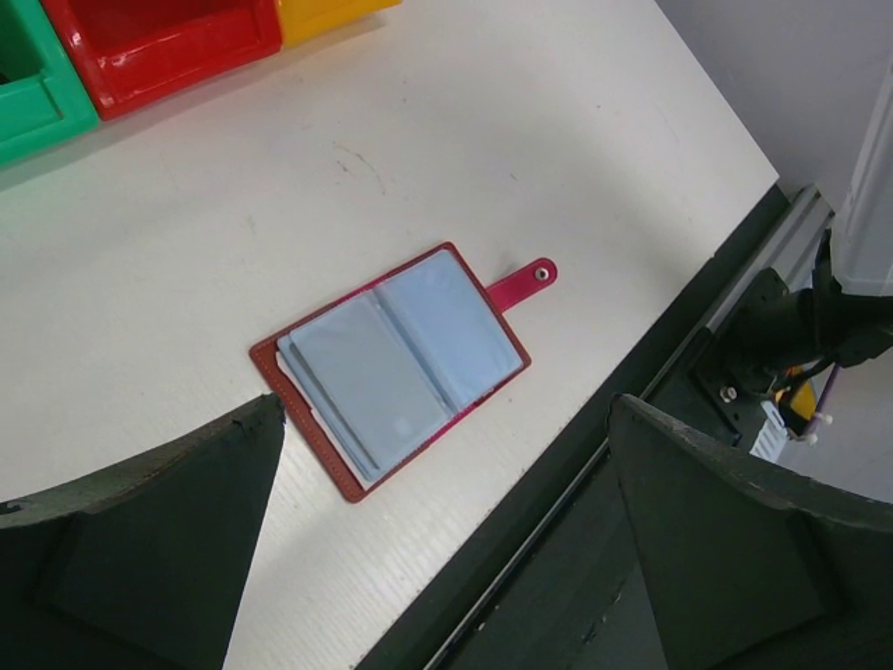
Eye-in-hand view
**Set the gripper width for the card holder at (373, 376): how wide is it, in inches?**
3.9 in

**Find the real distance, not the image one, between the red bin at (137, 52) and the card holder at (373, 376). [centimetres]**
20.5 cm

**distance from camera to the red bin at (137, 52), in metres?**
0.271 m

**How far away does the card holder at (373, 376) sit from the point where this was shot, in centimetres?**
31.8 cm

